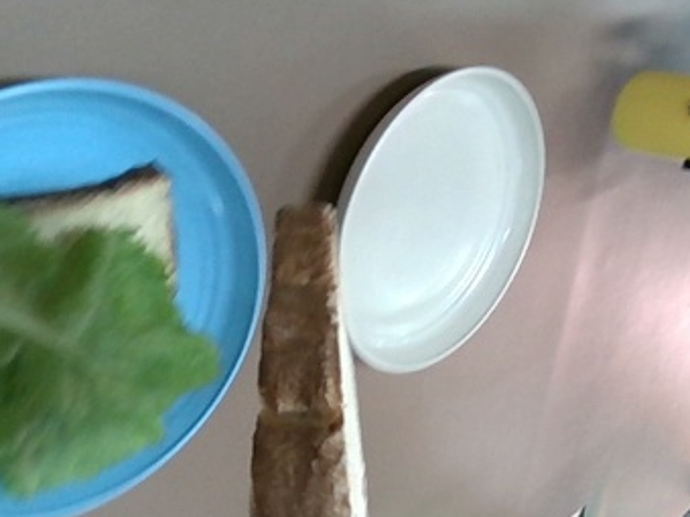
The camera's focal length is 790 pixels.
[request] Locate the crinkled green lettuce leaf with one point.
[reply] [35, 341]
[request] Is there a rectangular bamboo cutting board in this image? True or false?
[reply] false
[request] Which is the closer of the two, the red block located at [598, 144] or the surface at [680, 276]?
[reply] I can't spot any red block.
